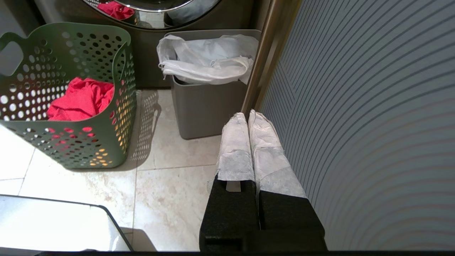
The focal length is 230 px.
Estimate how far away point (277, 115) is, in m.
0.535
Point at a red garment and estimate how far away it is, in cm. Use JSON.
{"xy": [84, 101], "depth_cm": 65.1}
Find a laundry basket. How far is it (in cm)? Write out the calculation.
Location: (70, 50)
Opposite edges: (68, 22), (68, 168)
Apparent size = 168 − 22 = 146 px
True size ≈ 44.9 cm
Distance = focal length × true size ÷ apparent size = 230 × 44.9 ÷ 146 = 70.7 cm
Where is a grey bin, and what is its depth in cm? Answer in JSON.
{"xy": [207, 103], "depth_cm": 71.5}
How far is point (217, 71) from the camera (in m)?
0.608
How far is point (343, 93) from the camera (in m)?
0.325
